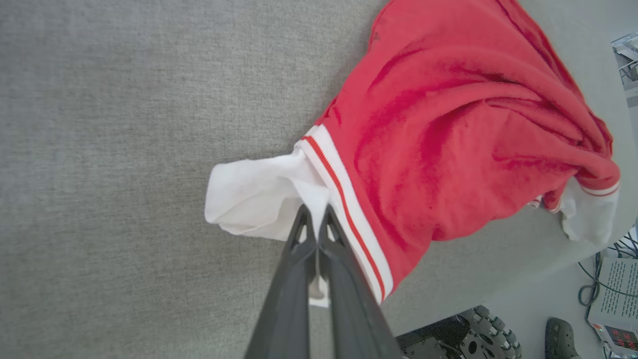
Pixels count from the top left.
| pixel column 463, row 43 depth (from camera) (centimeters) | 18.6 |
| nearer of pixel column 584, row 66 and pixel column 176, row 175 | pixel column 176, row 175 |
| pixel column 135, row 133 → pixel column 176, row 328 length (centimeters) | 10.3 |
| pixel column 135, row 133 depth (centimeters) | 11.8 |
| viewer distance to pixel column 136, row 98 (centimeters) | 11.8 |
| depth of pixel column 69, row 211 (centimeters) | 10.6 |
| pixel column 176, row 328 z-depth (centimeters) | 12.6 |
